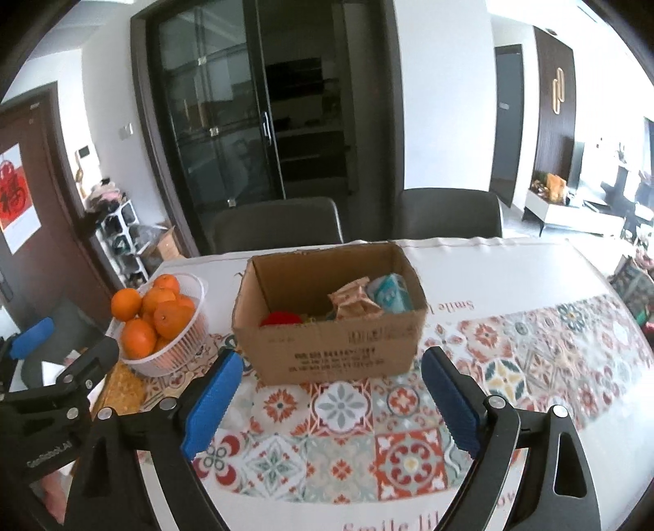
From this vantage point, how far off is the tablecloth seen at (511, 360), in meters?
about 0.347 m
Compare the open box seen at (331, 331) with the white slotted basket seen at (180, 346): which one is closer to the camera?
the open box
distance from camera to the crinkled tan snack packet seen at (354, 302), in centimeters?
about 33.4 cm
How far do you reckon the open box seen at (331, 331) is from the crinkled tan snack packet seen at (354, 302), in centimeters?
about 6.5 cm
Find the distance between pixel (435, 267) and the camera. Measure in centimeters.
about 56.3 cm
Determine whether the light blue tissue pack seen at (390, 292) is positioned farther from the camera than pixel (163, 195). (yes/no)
no
